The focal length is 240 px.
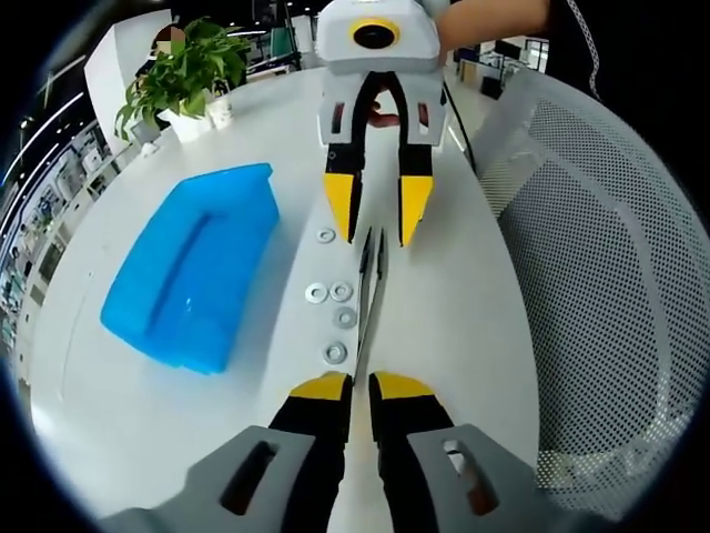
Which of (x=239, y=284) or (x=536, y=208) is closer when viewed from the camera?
(x=239, y=284)

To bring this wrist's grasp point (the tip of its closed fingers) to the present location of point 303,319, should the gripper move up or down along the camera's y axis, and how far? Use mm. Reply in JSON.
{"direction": "up", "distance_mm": 25}

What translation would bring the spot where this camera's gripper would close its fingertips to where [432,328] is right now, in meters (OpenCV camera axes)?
(0.042, -0.020, 0.025)

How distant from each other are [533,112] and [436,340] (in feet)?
0.930

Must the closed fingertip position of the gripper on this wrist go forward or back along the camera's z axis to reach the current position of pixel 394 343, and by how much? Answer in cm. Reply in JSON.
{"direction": "forward", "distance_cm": 2.1}

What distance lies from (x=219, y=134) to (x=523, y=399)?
0.660 m

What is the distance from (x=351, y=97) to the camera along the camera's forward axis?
0.416ft

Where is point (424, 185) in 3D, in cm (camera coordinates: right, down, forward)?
(4.0, -5.1, 13.6)

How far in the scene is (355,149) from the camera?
5.48 inches

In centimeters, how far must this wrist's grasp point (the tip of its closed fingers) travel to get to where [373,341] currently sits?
2.7

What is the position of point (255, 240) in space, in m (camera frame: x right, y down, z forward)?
(-0.081, -0.021, 0.170)

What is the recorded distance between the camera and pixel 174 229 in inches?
7.12

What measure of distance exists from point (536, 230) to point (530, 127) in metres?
0.137

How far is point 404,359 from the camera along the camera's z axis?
0.130 meters

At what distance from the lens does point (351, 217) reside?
155 mm

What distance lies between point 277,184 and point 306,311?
163mm

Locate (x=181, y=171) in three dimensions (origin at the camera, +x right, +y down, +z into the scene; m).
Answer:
(-0.338, -0.182, 0.322)

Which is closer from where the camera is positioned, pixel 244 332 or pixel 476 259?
pixel 244 332

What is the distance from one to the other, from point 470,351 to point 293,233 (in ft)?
0.541

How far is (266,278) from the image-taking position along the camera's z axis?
17.0cm

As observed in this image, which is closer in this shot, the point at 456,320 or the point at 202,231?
the point at 456,320

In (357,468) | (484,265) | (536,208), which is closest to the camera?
(357,468)

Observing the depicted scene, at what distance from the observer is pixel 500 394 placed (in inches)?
4.29

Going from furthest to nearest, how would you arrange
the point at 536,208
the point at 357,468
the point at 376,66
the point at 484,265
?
the point at 536,208 > the point at 484,265 > the point at 376,66 > the point at 357,468

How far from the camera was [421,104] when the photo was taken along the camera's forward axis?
124 mm

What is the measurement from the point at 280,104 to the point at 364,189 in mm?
497

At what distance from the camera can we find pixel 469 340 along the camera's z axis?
133 millimetres
